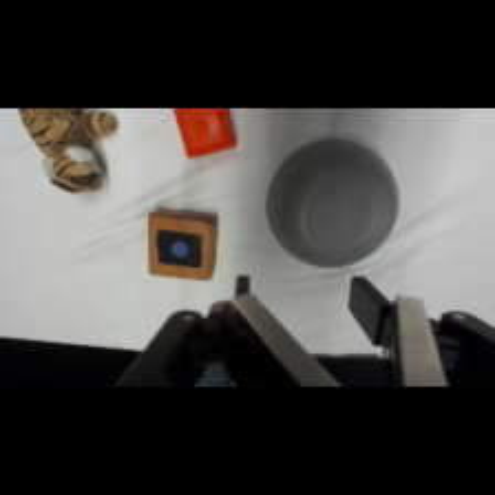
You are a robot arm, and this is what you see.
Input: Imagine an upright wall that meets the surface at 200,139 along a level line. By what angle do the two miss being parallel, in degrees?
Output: approximately 86°
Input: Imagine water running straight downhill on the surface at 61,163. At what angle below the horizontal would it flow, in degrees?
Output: approximately 16°
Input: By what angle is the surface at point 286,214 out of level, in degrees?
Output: approximately 38°
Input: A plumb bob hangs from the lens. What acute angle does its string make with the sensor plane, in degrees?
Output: approximately 71°
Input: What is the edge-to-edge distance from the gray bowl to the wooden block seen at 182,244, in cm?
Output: approximately 6.9cm
